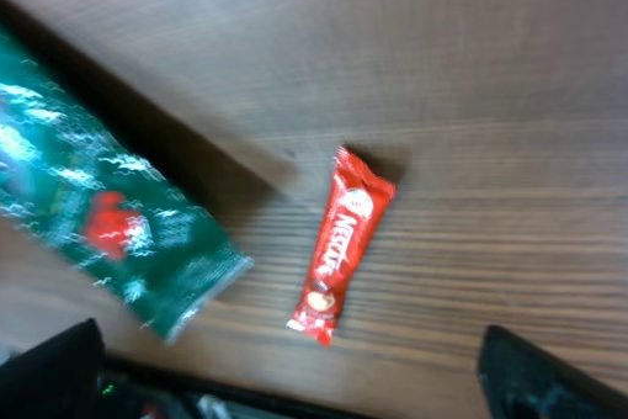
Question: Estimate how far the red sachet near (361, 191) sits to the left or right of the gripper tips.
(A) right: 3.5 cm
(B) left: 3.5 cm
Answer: (A)

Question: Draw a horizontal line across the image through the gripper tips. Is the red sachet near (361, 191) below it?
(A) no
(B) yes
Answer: (A)

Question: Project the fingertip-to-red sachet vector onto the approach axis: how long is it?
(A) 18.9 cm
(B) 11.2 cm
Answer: (B)

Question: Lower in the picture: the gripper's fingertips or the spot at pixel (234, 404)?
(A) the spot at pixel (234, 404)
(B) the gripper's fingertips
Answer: (A)

